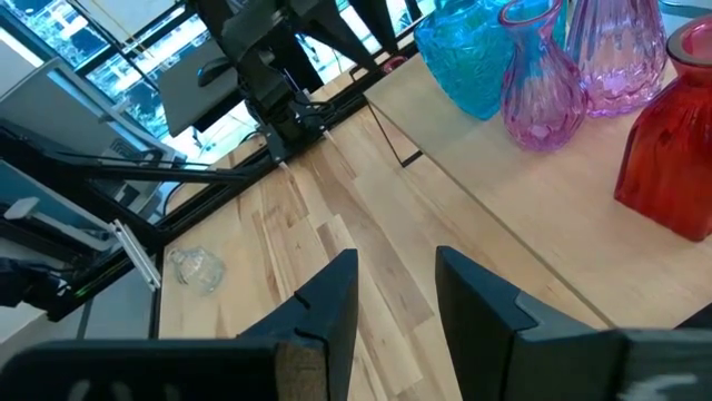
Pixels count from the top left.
Would pushing the tall pink vase seen at (616, 33) toward the gripper mean moving it rightward in the camera's view?
(A) yes (B) no
(B)
Turn this picture upside down. Is the smaller pink vase seen at (545, 98) then on the right or left of the red vase seen at (663, 188)?
(A) right (B) left
(A)
Suppose the red vase seen at (663, 188) stays put and the smaller pink vase seen at (545, 98) gets nudged toward it. Seen from the camera, does the smaller pink vase seen at (545, 98) slide right or left?
(A) right (B) left
(A)
Which way should the camera turn, right or left, for the tall pink vase seen at (616, 33) to leave the frame before whatever is at the centre of the current view does?
(A) right (B) left
(B)
